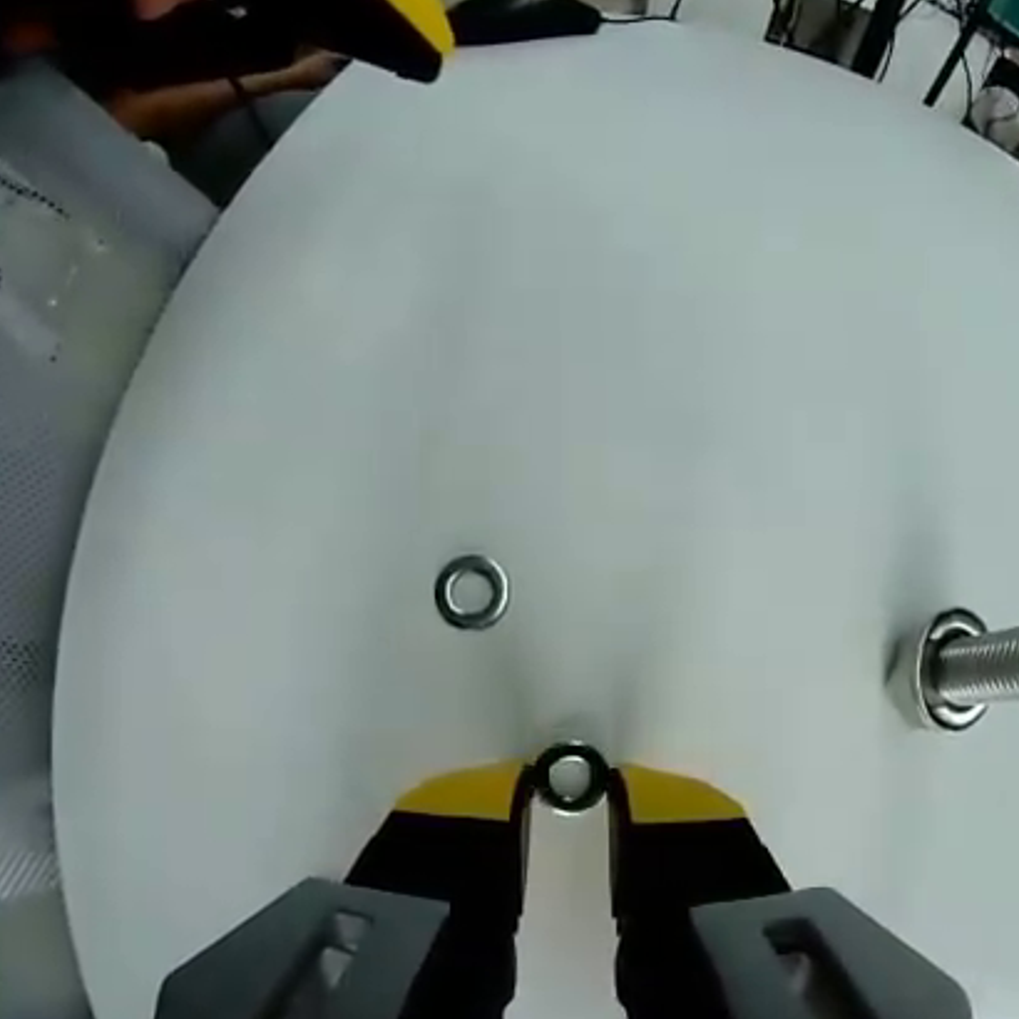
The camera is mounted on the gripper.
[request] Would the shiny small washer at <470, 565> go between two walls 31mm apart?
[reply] yes
